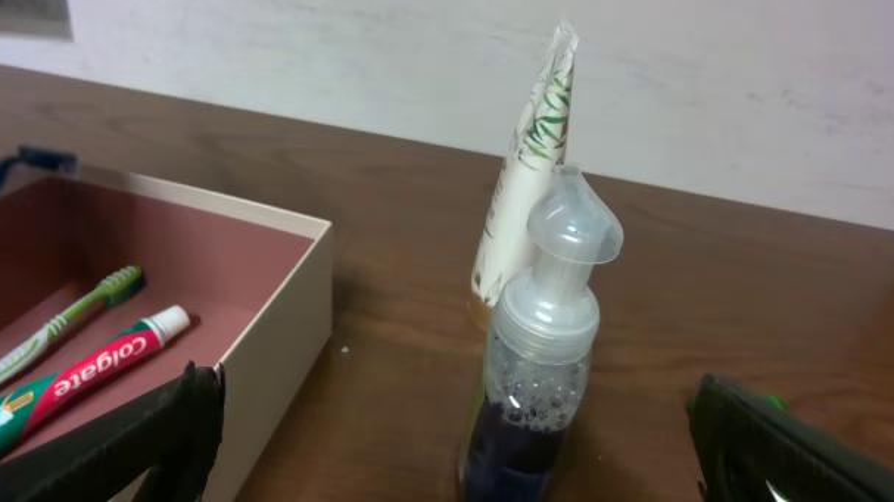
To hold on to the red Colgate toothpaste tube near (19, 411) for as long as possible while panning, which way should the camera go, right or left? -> left
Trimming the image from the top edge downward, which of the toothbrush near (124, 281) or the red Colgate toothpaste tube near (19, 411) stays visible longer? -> the red Colgate toothpaste tube
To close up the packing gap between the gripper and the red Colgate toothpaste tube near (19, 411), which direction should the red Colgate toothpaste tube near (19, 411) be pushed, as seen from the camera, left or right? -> right
